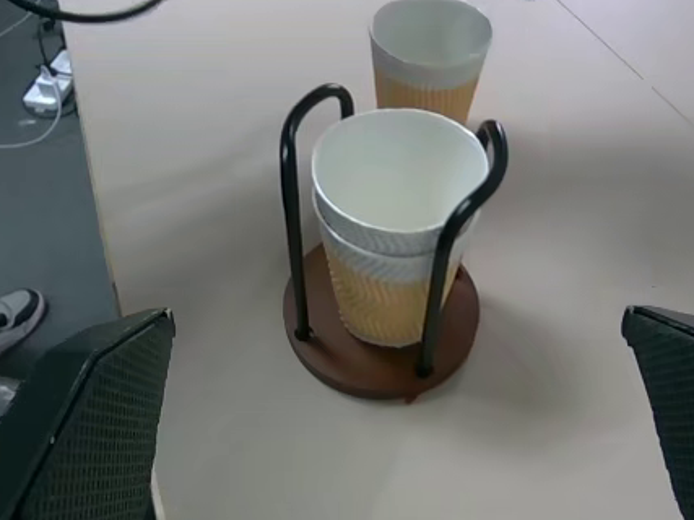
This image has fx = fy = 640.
**Question:** Depth check: which is nearer the camera, pixel <464, 60> or pixel <618, 52>?
**Answer:** pixel <464, 60>

**Question:** Could you work out the distance between pixel <260, 415> and pixel <290, 327>?
**Answer:** approx. 4.7 cm

**Question:** For this photo, is pixel <290, 327> or pixel <41, 340> closer to the camera?
**Answer:** pixel <290, 327>

**Question:** From the camera's point of view, which is nearer: pixel <621, 62> or pixel <160, 317>?
**Answer:** pixel <160, 317>

**Question:** How far from the camera would you say pixel <260, 415> is?
**Answer:** approx. 30.9 cm

